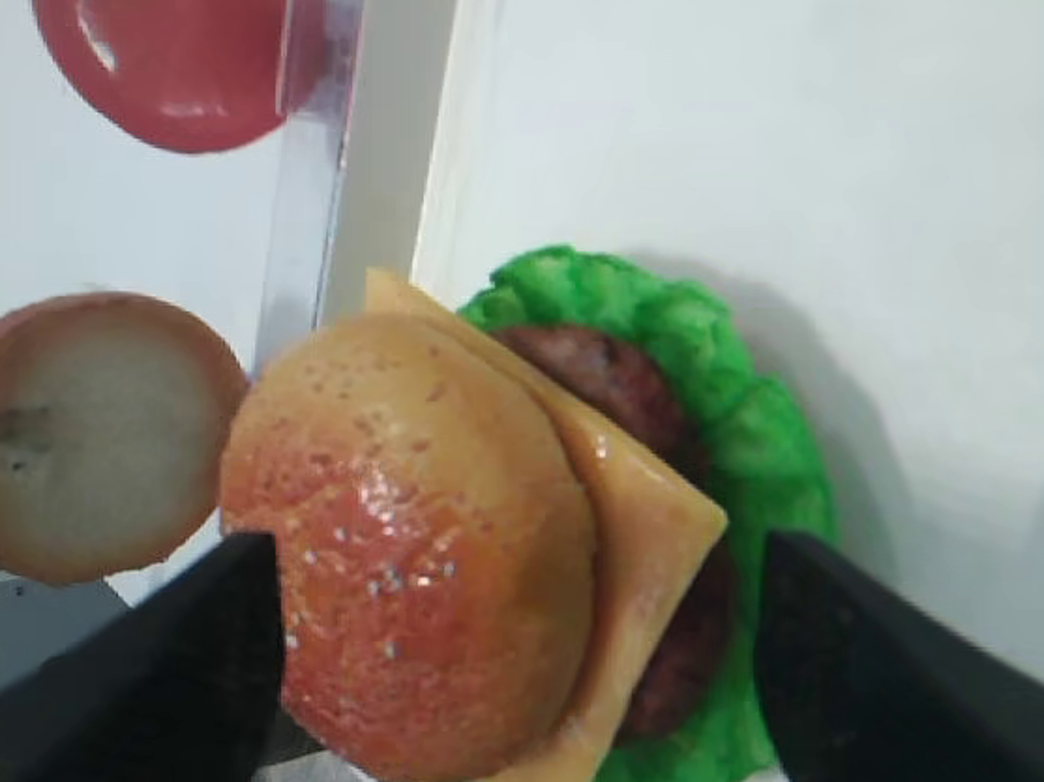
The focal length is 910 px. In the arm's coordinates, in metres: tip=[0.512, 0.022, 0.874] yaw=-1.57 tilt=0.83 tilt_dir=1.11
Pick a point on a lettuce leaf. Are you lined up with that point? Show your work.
Lettuce leaf: at (767, 477)
Spot straight below the gripper: (672, 551)
Offset right in the image: about -0.001 m
Offset up in the image: about 0.010 m
Image right, in the arm's axes = (cos(yaw), sin(yaw)) = (cos(-1.57), sin(-1.57)) = (0.001, -1.000)
Image up, in the arm's axes = (-sin(yaw), cos(yaw)) = (1.000, 0.001)
Move = offset right * image right + offset up * image up = -0.001 * (0.001, -1.000) + 0.010 * (1.000, 0.001) = (0.010, 0.001) m
Target = tip + move = (0.512, 0.022) + (0.010, 0.001) = (0.522, 0.023) m
Distance to move = sqrt(0.010^2 + 0.001^2) = 0.010 m
Lined up (within 0.02 m)? 0.010 < 0.02, so yes
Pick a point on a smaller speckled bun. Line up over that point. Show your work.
Smaller speckled bun: at (413, 486)
Spot straight below the gripper: (672, 551)
Offset right in the image: about -0.032 m
Offset up in the image: about 0.010 m
Image right, in the arm's axes = (cos(yaw), sin(yaw)) = (cos(-1.57), sin(-1.57)) = (0.001, -1.000)
Image up, in the arm's axes = (-sin(yaw), cos(yaw)) = (1.000, 0.001)
Move = offset right * image right + offset up * image up = -0.032 * (0.001, -1.000) + 0.010 * (1.000, 0.001) = (0.010, 0.032) m
Target = tip + move = (0.512, 0.022) + (0.010, 0.032) = (0.522, 0.054) m
Distance to move = sqrt(0.010^2 + 0.032^2) = 0.034 m
Lined up already (within 0.02 m)? 0.034 >= 0.02, so no
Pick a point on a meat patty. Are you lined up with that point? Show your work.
Meat patty: at (610, 374)
Spot straight below the gripper: (672, 551)
Offset right in the image: about -0.017 m
Offset up in the image: about 0.029 m
Image right, in the arm's axes = (cos(yaw), sin(yaw)) = (cos(-1.57), sin(-1.57)) = (0.001, -1.000)
Image up, in the arm's axes = (-sin(yaw), cos(yaw)) = (1.000, 0.001)
Move = offset right * image right + offset up * image up = -0.017 * (0.001, -1.000) + 0.029 * (1.000, 0.001) = (0.029, 0.017) m
Target = tip + move = (0.512, 0.022) + (0.029, 0.017) = (0.541, 0.039) m
Distance to move = sqrt(0.029^2 + 0.017^2) = 0.034 m
Lined up (within 0.02 m)? 0.034 >= 0.02, so no
